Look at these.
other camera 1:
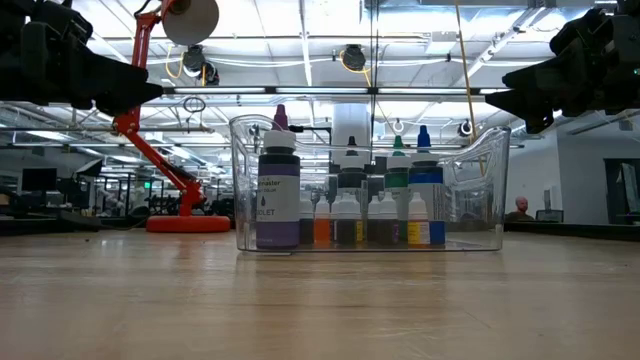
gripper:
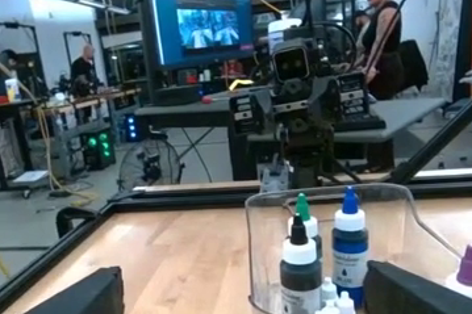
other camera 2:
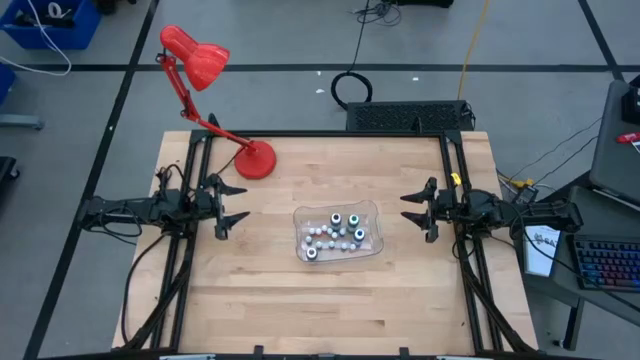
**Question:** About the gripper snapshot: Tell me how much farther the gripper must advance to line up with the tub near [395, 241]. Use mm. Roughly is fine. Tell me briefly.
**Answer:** Around 327 millimetres to go.

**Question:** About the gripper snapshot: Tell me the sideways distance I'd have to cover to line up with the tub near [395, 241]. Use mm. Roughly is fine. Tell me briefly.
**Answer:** About 202 millimetres to the right, I think.

